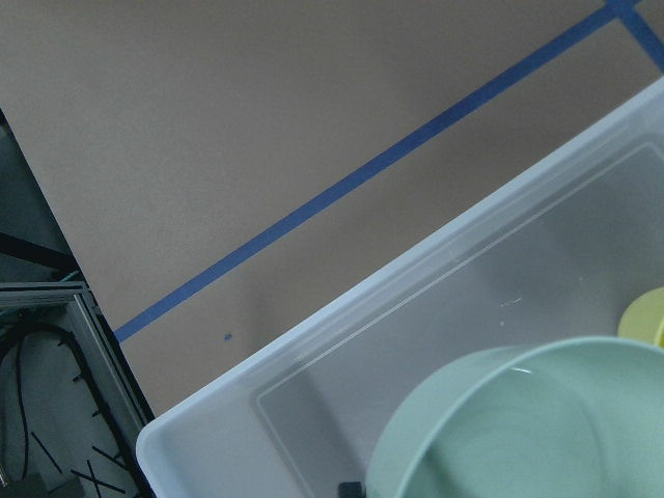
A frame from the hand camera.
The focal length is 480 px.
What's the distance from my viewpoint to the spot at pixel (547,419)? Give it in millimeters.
198 mm
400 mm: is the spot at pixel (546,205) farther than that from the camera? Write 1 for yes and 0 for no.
0
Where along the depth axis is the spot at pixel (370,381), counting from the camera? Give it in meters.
0.304 m
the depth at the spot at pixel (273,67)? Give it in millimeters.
330 mm
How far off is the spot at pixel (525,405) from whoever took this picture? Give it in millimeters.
198 mm
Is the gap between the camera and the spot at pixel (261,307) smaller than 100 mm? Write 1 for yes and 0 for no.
0
